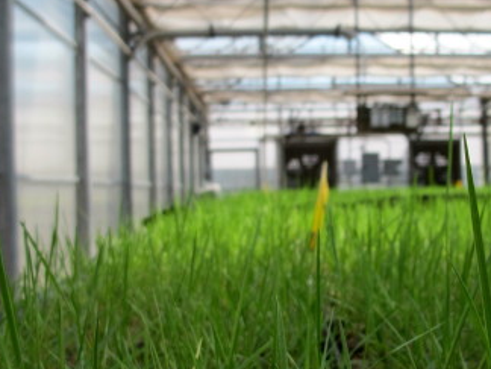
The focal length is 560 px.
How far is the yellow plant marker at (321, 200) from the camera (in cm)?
100.4
